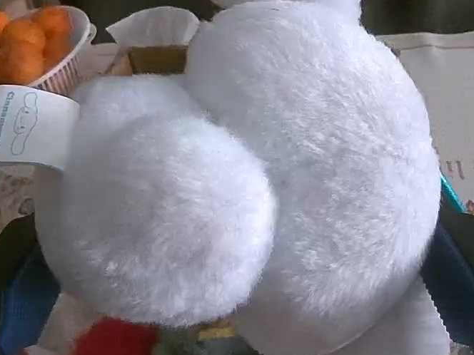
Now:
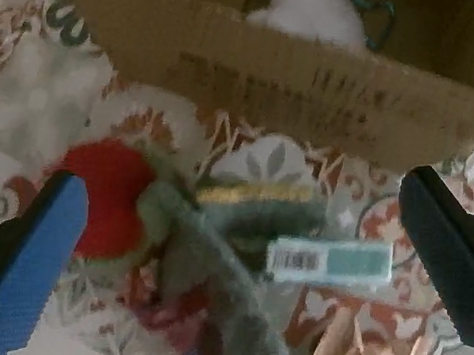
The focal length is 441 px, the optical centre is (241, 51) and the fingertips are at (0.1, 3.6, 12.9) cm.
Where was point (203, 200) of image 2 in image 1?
[203, 338]
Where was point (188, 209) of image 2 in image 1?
[193, 347]
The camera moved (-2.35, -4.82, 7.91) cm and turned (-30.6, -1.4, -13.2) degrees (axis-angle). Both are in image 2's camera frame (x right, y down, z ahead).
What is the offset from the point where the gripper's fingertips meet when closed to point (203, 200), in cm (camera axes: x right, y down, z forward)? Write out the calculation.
Same point in image 1: (203, 338)
Lens distortion: too large to triangulate
Estimated depth ≈ 21.9 cm
Right of the camera ≈ -2.0 cm
Down from the camera ≈ 7.7 cm
From the fingertips = (right, down, depth) − fingertips = (-2.0, 7.7, 21.9) − (0.1, 3.6, 12.9) = (-2.1, 4.1, 9.0) cm
Between the fingers? no
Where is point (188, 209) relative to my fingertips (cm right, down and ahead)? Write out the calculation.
Same point in image 1: (193, 347)
Lens distortion: too large to triangulate
Estimated depth ≈ 21.0 cm
Right of the camera ≈ -2.7 cm
Down from the camera ≈ 7.9 cm
From the fingertips = (right, down, depth) − fingertips = (-2.7, 7.9, 21.0) − (0.1, 3.6, 12.9) = (-2.8, 4.3, 8.1) cm
Between the fingers? no
